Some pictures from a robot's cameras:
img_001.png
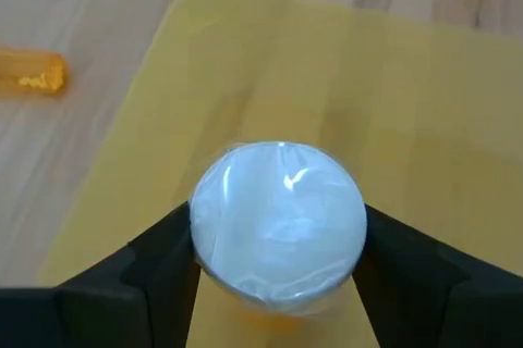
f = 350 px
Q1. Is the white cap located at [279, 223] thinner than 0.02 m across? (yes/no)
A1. no

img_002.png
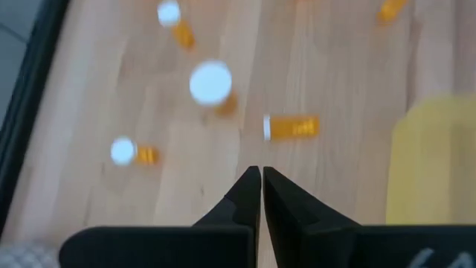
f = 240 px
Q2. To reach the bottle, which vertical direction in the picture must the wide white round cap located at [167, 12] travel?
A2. down

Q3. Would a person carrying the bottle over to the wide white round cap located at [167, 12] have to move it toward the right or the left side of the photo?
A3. left

